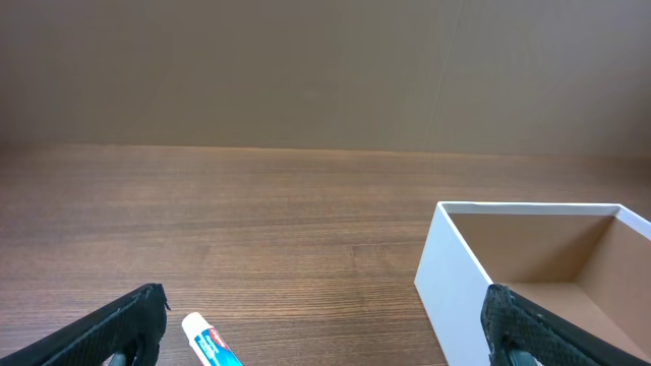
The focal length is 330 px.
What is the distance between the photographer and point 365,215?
44.4cm

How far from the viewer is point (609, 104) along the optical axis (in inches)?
25.09

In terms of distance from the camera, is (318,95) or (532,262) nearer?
(532,262)

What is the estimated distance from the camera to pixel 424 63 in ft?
1.832

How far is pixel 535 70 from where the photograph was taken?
1.919 ft

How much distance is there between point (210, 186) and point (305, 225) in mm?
164

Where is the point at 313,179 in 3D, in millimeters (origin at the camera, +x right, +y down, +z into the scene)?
(-20, -7, 521)

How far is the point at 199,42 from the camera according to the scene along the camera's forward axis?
0.504 meters

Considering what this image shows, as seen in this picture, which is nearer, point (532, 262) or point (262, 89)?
point (532, 262)

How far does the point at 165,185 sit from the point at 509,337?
0.478 metres

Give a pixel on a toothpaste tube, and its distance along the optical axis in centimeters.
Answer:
(209, 344), 24.6 centimeters

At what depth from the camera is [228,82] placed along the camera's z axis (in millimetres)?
541

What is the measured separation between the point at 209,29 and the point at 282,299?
0.412 metres

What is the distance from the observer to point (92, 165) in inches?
20.01

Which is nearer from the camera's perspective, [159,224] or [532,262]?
[532,262]

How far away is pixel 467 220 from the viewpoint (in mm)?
300

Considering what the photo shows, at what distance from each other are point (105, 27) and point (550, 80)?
0.746m

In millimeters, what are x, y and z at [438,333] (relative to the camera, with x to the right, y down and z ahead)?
(97, 129, 282)
